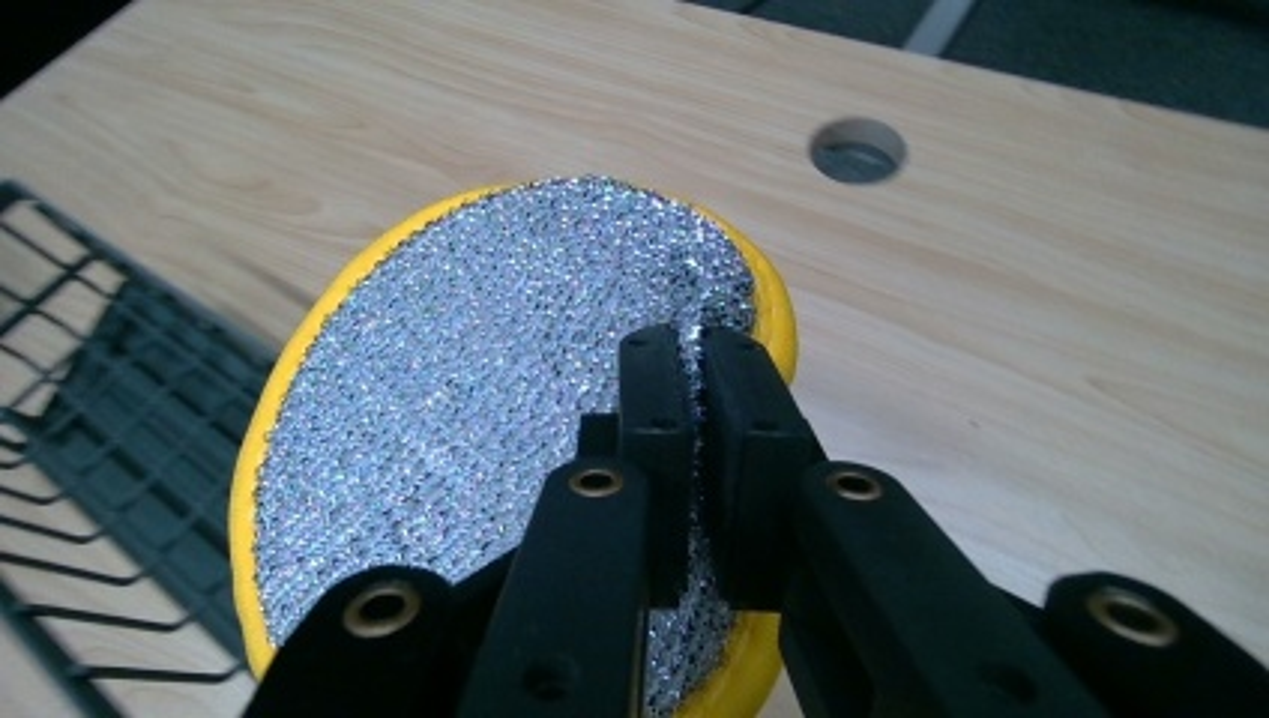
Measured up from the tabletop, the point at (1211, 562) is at 0cm.
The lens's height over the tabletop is 25cm.
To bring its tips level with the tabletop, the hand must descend 15cm.
